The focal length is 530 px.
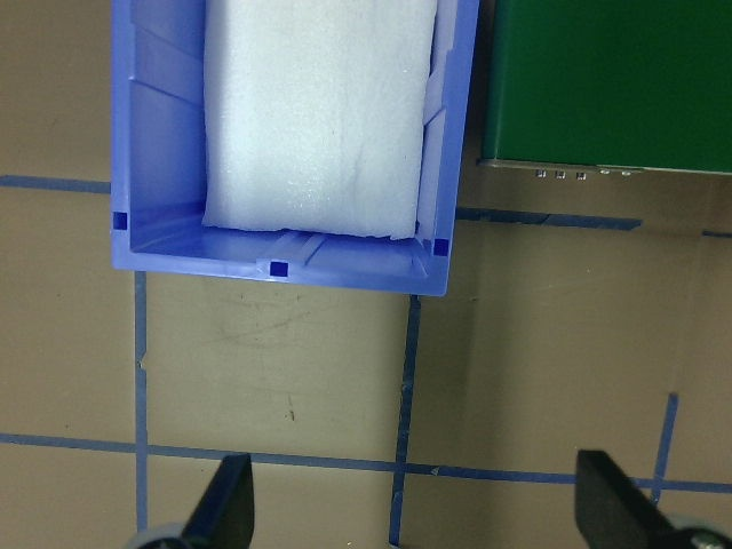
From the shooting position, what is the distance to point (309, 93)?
1.309 feet

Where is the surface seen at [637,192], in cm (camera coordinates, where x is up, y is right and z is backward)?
(6.7, 22.1, -43.8)

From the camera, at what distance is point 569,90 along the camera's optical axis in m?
0.359

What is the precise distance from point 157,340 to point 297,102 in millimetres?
240

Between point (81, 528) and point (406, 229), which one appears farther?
point (81, 528)

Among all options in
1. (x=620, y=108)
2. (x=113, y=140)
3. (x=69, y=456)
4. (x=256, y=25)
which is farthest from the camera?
(x=69, y=456)

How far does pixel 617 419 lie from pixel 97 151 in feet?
1.660

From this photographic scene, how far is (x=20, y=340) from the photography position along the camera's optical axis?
1.535ft

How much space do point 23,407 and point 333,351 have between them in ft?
0.949

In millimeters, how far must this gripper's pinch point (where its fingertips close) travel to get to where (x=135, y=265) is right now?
229

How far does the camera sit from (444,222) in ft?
1.024

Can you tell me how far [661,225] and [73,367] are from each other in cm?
52.5

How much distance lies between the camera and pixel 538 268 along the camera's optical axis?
451 mm

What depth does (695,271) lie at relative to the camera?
451mm

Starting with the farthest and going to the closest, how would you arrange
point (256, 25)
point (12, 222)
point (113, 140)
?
1. point (12, 222)
2. point (256, 25)
3. point (113, 140)

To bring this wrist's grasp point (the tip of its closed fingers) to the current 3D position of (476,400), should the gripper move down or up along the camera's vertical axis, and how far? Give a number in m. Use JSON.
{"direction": "down", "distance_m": 0.056}

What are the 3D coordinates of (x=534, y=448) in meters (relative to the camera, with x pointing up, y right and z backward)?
(-0.161, 0.150, -0.484)

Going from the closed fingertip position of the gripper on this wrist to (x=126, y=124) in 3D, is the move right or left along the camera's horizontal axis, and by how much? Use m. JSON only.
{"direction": "left", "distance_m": 0.152}

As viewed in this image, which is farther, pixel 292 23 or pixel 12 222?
pixel 12 222

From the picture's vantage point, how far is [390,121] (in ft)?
1.322

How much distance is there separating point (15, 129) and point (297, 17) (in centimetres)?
25.2

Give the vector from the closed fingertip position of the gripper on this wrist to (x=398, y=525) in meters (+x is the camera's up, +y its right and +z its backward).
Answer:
(-0.180, 0.014, -0.340)

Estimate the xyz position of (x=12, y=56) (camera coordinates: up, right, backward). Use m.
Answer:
(0.174, -0.288, -0.421)

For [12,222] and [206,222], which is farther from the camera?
[12,222]

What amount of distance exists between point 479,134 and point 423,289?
17.4 cm

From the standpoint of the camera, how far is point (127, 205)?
0.311m

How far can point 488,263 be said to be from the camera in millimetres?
451
